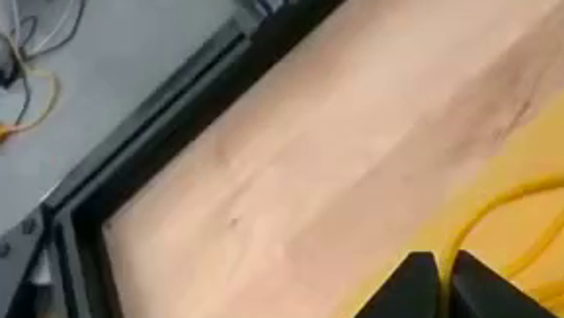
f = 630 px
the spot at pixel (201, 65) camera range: 337 mm
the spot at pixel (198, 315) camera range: 286 mm
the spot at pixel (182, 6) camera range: 2283 mm
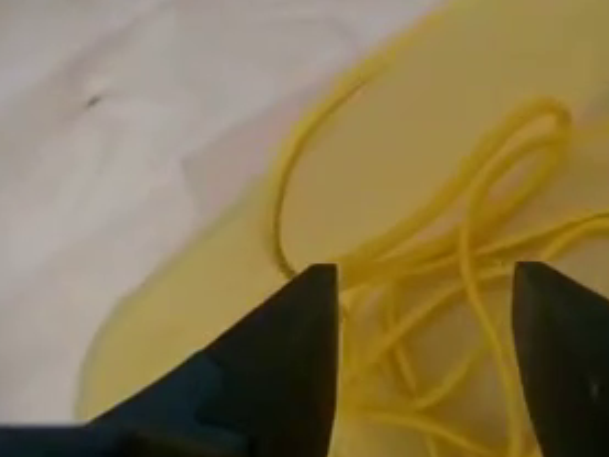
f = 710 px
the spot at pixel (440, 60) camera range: 162 mm
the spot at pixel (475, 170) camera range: 154 mm
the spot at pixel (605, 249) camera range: 141 mm
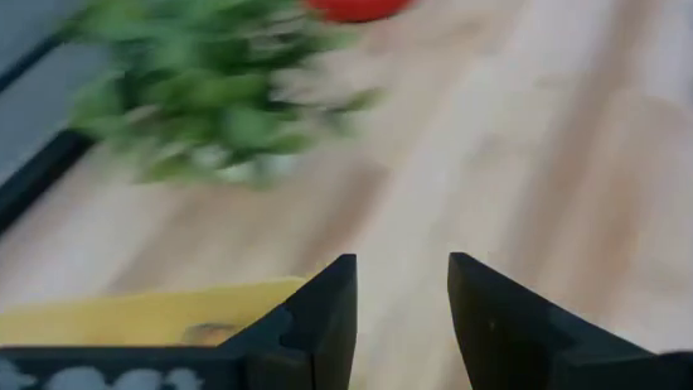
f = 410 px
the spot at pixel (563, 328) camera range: 64 mm
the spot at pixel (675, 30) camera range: 366 mm
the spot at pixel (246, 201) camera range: 312 mm
